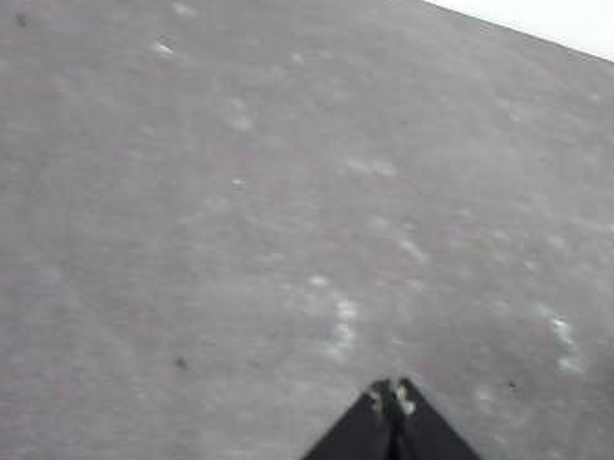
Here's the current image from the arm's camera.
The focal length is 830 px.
Between the point at (486, 198) and the point at (165, 178), which is at greater depth?
Options: the point at (486, 198) | the point at (165, 178)
-> the point at (486, 198)
How much distance lies between the point at (499, 220) and the point at (308, 6), point to point?
Options: 0.284 m | 0.529 m
-> 0.284 m
Out of the point at (396, 74) and the point at (499, 220), which one is the farther away?
Options: the point at (396, 74) | the point at (499, 220)
-> the point at (396, 74)
Work out how far the point at (308, 6) is from the camera's viewpoint.
Options: 0.682 m | 1.344 m
-> 0.682 m
does the point at (222, 367) exceed 0.6 m in distance from the camera
Options: Yes | No
-> No
